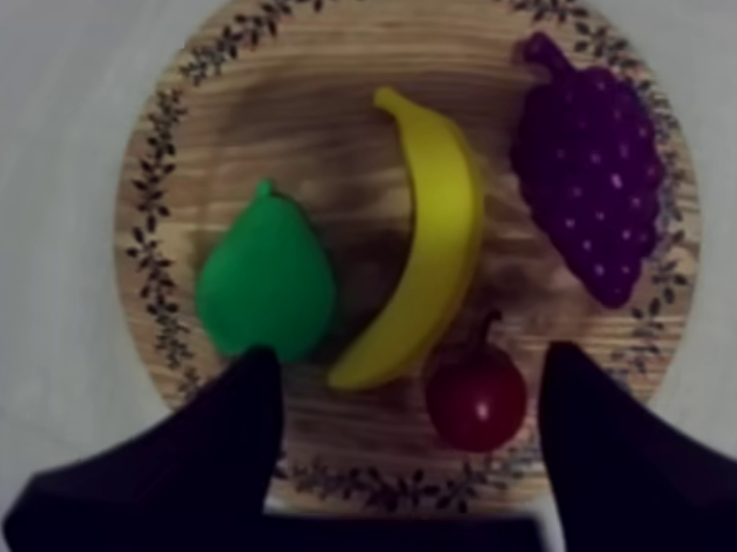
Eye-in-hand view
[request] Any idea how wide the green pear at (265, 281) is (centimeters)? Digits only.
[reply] 6.4
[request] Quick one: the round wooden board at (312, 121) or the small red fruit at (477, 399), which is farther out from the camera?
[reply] round wooden board
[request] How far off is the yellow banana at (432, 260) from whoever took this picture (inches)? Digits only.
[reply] 11.1
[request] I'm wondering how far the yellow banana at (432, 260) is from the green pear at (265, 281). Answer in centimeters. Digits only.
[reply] 7.5
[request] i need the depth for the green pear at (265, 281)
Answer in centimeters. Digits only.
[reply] 27.0
